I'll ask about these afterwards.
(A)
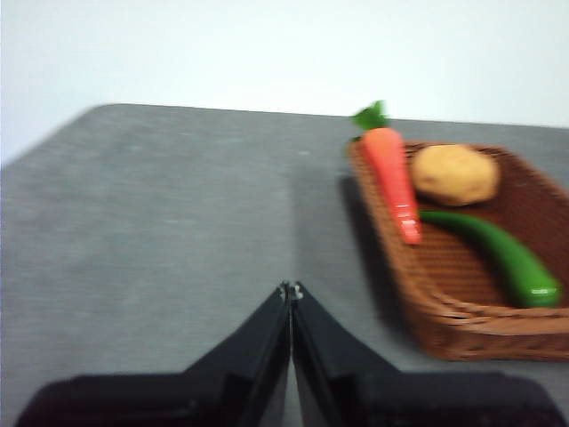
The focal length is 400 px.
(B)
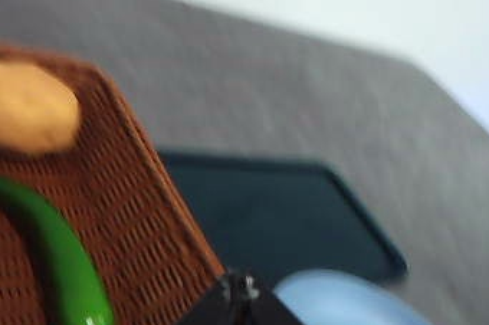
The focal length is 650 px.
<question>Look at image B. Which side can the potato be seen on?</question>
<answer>Left.</answer>
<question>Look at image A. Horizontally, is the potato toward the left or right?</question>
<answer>Right.</answer>
